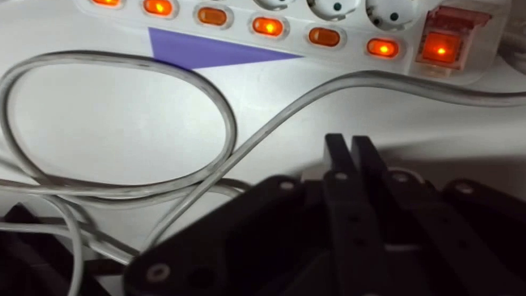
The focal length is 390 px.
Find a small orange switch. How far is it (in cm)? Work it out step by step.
Pixel: (440, 45)
Edges: (423, 44), (459, 50)
Span in pixels = √((459 − 423)² + (50 − 44)²) = 36 px
Actual span ≈ 2.4 cm
Distance = focal length × actual span ÷ span in pixels = 390 × 2.4 ÷ 36 = 26.0 cm
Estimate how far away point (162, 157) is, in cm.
36.0
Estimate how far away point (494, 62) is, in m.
0.301
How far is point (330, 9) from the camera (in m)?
0.287
